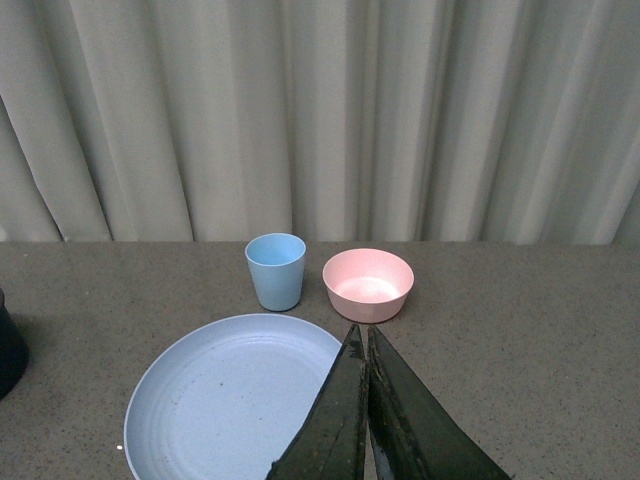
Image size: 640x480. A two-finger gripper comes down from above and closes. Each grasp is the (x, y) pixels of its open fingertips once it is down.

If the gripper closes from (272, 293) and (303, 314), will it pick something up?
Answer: No

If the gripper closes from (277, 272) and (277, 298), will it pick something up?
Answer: Yes

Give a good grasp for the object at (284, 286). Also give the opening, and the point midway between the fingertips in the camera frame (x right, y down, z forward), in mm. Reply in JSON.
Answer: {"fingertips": [[246, 285], [313, 272]], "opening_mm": 87, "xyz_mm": [-50, 43, 503]}

